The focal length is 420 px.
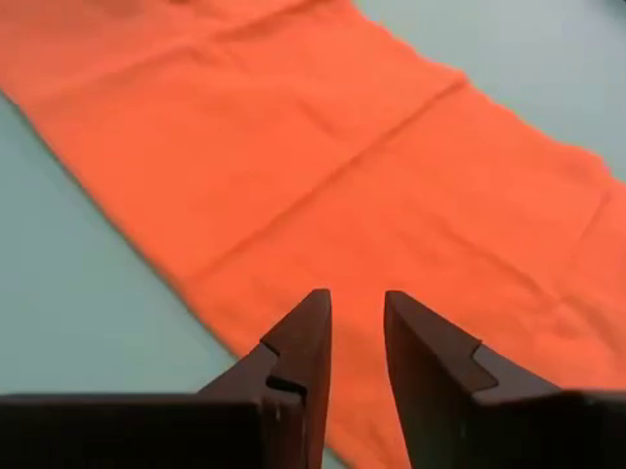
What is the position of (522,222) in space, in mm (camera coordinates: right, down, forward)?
(121, -7, 241)

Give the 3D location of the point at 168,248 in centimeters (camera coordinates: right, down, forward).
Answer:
(-6.7, 0.6, 19.6)

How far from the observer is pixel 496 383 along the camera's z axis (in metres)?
0.06

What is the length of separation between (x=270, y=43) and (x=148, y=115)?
108 mm

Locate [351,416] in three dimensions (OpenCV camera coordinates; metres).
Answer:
(0.015, 0.072, 0.166)

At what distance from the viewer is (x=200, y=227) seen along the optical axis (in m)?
0.20

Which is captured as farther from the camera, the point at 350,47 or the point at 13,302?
the point at 350,47

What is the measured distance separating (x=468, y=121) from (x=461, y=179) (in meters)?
0.06

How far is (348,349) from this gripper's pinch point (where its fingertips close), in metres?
0.08

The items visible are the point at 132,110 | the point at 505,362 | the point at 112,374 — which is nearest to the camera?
the point at 505,362

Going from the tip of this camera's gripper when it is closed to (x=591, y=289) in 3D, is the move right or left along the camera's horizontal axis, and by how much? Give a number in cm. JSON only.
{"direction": "right", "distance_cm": 13.5}

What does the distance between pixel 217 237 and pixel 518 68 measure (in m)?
0.29

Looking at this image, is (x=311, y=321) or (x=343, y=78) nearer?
(x=311, y=321)

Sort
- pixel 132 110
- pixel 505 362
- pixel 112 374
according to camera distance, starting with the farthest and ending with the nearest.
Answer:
pixel 132 110, pixel 112 374, pixel 505 362

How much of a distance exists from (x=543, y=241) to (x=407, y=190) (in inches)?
3.16

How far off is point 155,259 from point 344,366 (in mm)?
97

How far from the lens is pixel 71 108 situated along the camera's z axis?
9.24 inches

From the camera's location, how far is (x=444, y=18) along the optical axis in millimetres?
366

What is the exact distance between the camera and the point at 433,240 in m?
0.23

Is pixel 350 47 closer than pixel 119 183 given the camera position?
No

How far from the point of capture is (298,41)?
0.996ft

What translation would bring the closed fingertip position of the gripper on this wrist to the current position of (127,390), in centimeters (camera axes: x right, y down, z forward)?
(-8.3, 4.1, 5.2)

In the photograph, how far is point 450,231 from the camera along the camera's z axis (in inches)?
9.09

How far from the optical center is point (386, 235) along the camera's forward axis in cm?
22.2

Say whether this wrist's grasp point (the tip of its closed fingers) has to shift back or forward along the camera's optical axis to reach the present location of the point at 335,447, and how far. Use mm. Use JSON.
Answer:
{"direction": "forward", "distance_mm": 50}

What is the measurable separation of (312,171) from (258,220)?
4.7cm

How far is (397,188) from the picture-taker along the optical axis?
243mm
